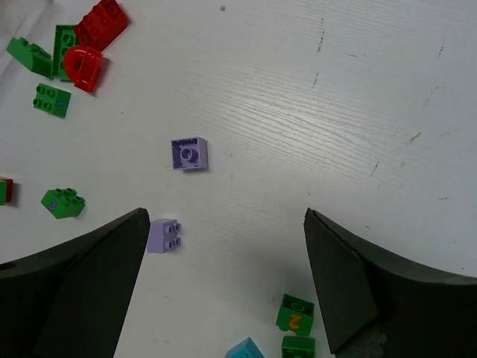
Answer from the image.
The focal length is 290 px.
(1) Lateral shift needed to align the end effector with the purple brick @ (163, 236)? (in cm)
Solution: left by 7.2
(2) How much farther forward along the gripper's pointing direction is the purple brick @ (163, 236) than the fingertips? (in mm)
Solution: 66
